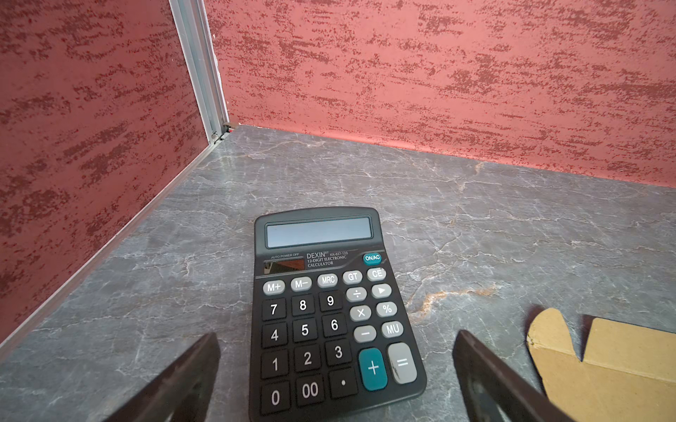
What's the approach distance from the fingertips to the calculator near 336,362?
39 mm from the fingertips.

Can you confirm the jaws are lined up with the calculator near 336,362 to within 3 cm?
no

